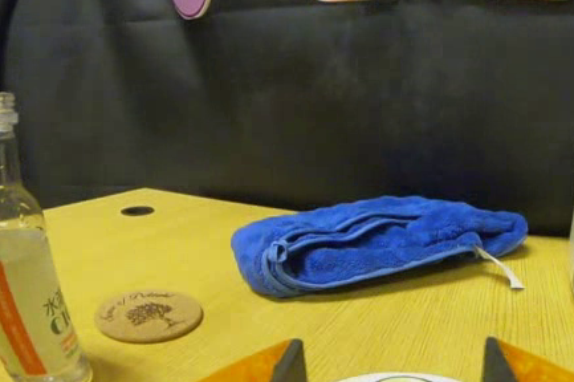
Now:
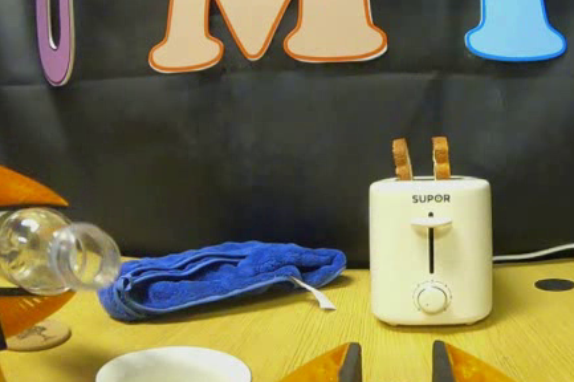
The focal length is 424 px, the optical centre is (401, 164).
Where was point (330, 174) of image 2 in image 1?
[518, 125]
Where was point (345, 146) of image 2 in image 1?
[536, 94]
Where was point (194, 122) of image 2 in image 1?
[360, 60]
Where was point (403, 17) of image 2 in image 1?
out of view
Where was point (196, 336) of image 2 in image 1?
[365, 319]
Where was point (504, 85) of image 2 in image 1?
out of view
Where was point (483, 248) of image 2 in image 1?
out of view
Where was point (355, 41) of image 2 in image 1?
out of view
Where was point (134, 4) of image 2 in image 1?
out of view
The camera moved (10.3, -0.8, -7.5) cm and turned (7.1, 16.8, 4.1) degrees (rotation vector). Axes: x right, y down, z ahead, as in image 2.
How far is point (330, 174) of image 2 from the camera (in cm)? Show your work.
Match in image 1: (518, 125)
Lens distortion: too large to triangulate
Estimated depth: about 68.1 cm
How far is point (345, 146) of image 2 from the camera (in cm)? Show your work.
Match in image 1: (536, 94)
Lens distortion: too large to triangulate
Estimated depth: about 67.7 cm
